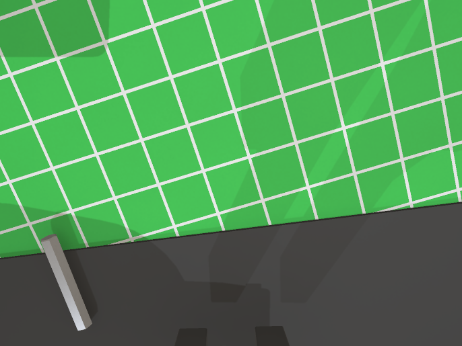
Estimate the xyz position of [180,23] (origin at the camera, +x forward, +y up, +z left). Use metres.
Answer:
(0.105, 0.042, 0.014)

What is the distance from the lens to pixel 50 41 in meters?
0.107

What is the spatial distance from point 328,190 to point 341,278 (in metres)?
0.030

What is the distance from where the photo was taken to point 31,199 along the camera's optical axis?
0.119 meters

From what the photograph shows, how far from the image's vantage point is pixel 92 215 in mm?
120

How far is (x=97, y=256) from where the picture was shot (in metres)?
0.122

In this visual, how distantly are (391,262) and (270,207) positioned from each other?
4.3 centimetres

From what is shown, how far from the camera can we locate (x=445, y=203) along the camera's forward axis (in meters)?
0.119

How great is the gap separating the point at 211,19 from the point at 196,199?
53mm

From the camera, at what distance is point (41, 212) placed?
120 mm

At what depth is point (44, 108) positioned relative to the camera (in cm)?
11.2

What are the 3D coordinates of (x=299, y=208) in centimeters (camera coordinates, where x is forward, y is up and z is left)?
(11.9, -1.1, -2.2)

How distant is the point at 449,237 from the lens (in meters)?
0.120

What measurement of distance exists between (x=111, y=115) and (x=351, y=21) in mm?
74

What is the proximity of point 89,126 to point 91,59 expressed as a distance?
0.019m

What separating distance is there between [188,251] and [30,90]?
6.8 centimetres

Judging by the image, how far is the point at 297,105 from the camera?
4.38 inches

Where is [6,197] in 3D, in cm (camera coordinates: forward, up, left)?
(11.9, -0.8, 7.1)
